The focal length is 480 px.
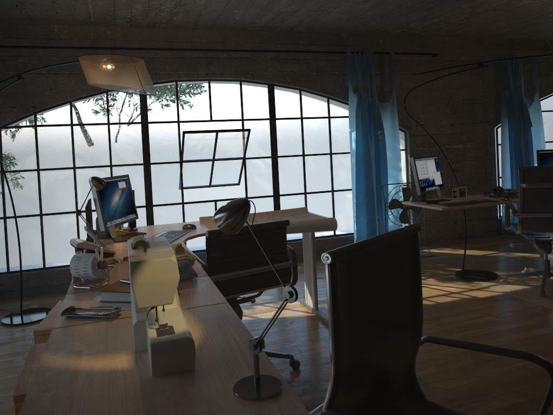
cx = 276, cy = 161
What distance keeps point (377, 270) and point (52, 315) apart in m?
1.57

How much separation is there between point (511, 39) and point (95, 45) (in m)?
5.05

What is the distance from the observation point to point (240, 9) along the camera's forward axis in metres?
4.28

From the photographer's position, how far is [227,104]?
62.3 feet

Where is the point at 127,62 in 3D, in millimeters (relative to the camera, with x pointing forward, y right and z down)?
(2824, -885, -582)

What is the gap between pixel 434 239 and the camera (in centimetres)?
581

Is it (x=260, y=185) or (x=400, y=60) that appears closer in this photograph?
(x=400, y=60)

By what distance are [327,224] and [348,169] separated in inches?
498

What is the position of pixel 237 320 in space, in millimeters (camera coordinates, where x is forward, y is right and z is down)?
(1437, -116, 481)

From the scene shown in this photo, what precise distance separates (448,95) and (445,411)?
16.5 feet

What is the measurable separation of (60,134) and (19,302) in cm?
1725

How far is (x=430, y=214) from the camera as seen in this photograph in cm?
579

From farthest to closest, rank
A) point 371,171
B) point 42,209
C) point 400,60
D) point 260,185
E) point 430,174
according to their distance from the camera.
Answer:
point 42,209, point 260,185, point 400,60, point 371,171, point 430,174

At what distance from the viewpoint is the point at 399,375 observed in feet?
4.46

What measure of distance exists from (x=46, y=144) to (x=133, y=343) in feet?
68.1

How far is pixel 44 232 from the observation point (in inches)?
734

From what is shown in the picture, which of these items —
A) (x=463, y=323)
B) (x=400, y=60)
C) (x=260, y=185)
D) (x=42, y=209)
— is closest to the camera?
(x=463, y=323)

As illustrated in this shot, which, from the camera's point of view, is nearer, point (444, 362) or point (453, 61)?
point (444, 362)

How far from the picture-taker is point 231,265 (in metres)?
2.48

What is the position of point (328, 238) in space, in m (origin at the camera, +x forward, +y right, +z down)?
(5.40, 0.58, 0.87)

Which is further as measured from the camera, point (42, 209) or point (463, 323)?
point (42, 209)

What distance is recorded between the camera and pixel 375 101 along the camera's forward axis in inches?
211

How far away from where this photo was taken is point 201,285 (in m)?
1.84
